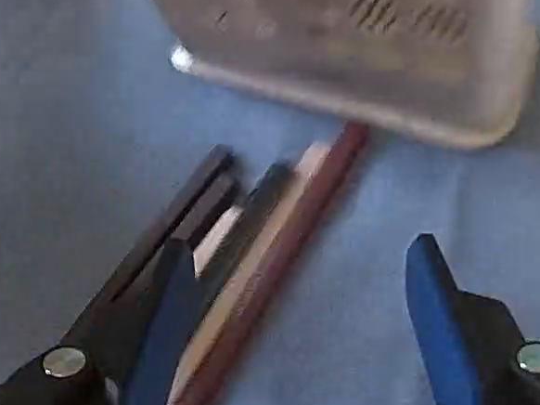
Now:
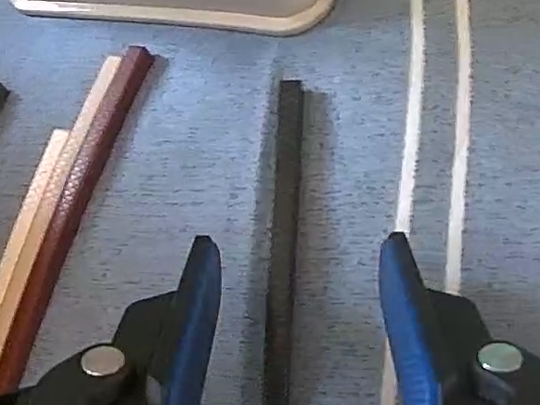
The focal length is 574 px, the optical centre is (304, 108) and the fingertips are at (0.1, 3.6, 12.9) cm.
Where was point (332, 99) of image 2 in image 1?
[512, 225]
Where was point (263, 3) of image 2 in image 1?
[453, 117]
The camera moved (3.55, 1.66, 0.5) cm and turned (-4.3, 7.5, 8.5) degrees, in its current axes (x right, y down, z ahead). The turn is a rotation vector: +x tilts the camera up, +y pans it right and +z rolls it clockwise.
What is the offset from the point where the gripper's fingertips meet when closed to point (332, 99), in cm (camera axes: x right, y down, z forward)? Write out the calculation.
Match in image 1: (512, 225)
Lens distortion: too large to triangulate
Estimated depth ≈ 16.3 cm
Right of the camera = (x - centre x) · depth / focal length = (332 - 304) · 16.3 / 574 = 0.8 cm
Down from the camera = (y - centre y) · depth / focal length = (99 - 108) · 16.3 / 574 = -0.3 cm
From the fingertips = (right, down, depth) - fingertips = (0.8, -0.3, 16.3) - (0.1, 3.6, 12.9) = (0.7, -3.9, 3.4) cm
Between the fingers? no
